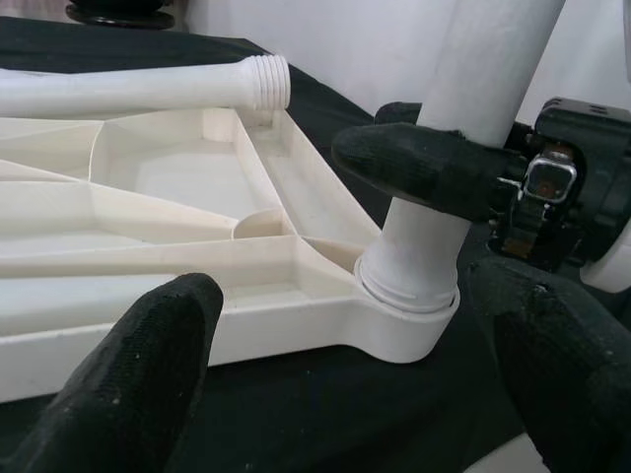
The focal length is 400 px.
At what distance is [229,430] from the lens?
18.8 centimetres

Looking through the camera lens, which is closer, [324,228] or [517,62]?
[517,62]

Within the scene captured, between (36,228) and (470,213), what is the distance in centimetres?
25.8

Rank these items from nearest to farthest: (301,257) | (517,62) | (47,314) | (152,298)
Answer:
(152,298) < (517,62) < (47,314) < (301,257)

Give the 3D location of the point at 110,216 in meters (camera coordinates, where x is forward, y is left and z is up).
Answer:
(0.268, 0.138, 0.015)

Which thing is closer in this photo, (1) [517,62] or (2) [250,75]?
(1) [517,62]

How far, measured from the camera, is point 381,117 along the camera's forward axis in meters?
0.205

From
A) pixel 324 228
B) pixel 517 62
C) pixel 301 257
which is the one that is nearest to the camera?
pixel 517 62

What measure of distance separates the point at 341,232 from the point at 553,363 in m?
0.235

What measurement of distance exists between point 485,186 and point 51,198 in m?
0.256

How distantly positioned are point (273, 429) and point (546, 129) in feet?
0.562

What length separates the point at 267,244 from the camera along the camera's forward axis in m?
0.247

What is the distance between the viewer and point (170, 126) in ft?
1.255

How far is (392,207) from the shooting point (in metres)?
0.200

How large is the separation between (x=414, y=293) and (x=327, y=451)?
86 mm

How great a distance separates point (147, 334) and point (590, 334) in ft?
0.241

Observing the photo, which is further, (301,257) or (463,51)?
(301,257)

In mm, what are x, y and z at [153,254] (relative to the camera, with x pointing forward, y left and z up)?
(223, 91, -9)

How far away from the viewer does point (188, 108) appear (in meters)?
0.399

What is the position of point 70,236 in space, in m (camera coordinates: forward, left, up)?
(0.261, 0.161, 0.001)

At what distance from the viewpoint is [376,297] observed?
8.43 inches

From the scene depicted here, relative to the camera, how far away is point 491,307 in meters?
0.089

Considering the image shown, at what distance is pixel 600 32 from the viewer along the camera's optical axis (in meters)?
0.325
